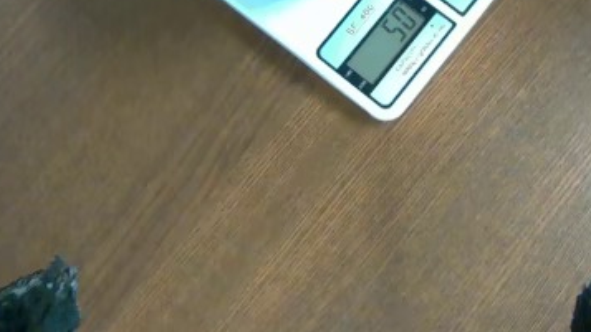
Robot self-check: advance 30 centimeters in gripper direction; still short of the display?

no

The display, left or right of the fingertips, and how much?

Roughly 4.1 centimeters to the right.

